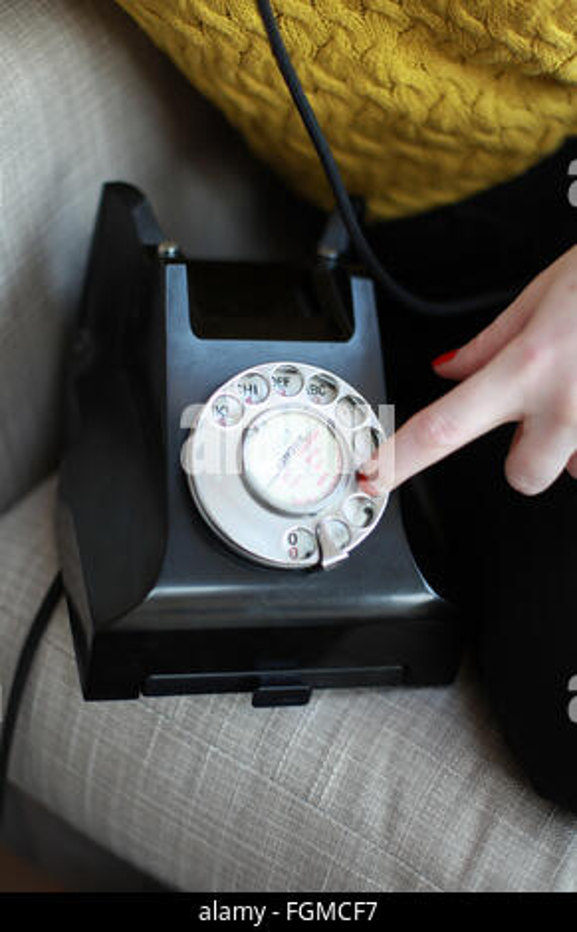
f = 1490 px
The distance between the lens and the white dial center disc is 55.4 cm.
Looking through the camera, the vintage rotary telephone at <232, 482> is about 54.7 cm away.
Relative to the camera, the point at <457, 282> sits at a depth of 70.6 cm.
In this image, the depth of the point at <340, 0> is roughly 56.8 cm.
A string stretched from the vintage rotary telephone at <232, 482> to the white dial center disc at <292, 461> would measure 2.4 cm.
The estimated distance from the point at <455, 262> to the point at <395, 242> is 2.9 cm.
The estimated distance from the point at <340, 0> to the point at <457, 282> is 17.6 cm.
